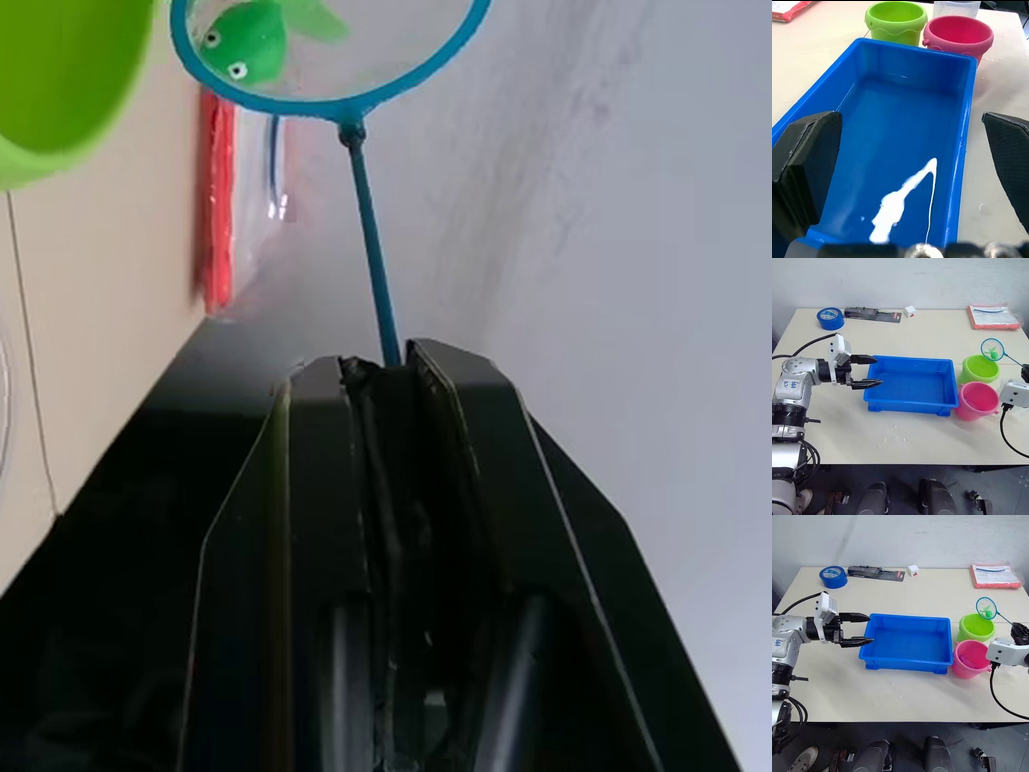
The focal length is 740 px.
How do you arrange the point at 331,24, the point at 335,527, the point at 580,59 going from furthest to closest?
the point at 580,59 → the point at 331,24 → the point at 335,527

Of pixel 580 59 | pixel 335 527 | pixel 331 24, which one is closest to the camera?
pixel 335 527

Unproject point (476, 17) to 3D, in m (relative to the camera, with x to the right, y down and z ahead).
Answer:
(0.021, -0.086, 0.176)

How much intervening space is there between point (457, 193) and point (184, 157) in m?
0.33

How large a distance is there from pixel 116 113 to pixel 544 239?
2.006 feet

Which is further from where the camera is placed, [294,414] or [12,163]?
[12,163]

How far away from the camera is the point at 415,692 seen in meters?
0.07

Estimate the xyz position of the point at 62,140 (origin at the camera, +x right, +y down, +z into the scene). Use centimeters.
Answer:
(-8.3, -6.4, 18.3)

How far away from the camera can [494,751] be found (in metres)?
0.07

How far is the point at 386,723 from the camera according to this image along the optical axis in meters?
0.07

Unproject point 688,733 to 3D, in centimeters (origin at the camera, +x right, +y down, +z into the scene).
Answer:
(2.5, 2.9, 6.3)

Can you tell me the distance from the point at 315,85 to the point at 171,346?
1.396 feet

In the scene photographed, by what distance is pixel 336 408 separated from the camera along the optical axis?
7.4 cm

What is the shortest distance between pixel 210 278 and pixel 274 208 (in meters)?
0.18

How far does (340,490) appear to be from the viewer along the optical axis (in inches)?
2.58

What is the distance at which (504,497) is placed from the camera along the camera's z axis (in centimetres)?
6.5

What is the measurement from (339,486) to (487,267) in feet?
2.38

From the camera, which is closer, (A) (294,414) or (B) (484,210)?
(A) (294,414)

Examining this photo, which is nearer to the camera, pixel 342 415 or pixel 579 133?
pixel 342 415

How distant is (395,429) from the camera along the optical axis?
0.256 ft

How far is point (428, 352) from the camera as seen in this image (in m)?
0.09

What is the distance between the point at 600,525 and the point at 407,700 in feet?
0.08

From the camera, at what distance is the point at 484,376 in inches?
3.11
